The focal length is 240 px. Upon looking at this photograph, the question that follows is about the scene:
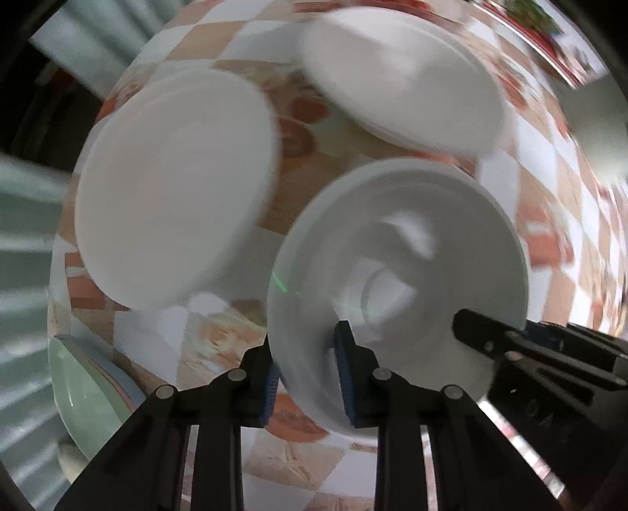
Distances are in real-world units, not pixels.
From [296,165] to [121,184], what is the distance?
0.487 ft

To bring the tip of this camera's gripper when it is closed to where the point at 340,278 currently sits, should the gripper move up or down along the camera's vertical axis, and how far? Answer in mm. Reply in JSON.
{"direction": "up", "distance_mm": 28}

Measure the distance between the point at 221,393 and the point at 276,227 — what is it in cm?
11.2

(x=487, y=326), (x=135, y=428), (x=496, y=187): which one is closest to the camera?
(x=135, y=428)

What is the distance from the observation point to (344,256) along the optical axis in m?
0.125

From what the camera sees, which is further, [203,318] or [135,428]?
[203,318]

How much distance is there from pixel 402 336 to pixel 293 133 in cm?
15.5

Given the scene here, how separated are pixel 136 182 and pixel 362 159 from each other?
179mm

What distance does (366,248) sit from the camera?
0.129 m

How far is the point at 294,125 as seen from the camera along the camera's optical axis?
15.7 centimetres

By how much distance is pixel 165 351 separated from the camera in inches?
6.14

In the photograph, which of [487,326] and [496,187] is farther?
[496,187]

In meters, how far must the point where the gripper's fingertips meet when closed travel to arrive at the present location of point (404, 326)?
0.057

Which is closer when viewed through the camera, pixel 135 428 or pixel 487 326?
pixel 135 428

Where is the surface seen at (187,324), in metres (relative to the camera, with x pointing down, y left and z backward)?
(0.043, 0.088, -0.156)

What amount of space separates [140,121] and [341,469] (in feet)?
1.076

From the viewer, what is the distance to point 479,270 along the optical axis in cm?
11.3

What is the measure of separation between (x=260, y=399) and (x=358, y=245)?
9.0 centimetres

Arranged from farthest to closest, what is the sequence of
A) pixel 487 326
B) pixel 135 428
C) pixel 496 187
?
pixel 496 187 → pixel 487 326 → pixel 135 428

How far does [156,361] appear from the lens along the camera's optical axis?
0.156 metres

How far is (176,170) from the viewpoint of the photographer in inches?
6.04

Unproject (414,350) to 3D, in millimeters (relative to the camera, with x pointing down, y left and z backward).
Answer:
(50, -63, -128)

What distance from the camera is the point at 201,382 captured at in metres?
0.156

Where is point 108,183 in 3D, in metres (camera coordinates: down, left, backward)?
(-0.071, 0.172, -0.146)

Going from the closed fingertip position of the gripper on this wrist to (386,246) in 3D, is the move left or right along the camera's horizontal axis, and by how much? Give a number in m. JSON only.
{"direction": "right", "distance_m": 0.044}

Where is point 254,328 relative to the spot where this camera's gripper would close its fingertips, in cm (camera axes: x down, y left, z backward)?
(0.8, 3.6, -2.6)

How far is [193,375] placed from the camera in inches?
6.14
